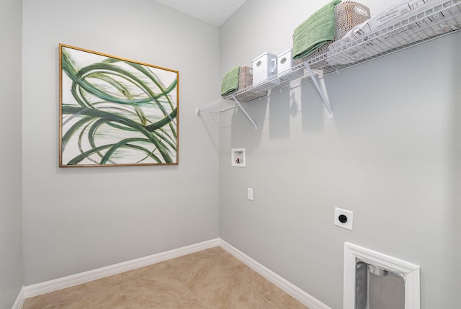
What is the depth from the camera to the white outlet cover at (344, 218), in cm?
130.1
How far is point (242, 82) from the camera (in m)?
1.75
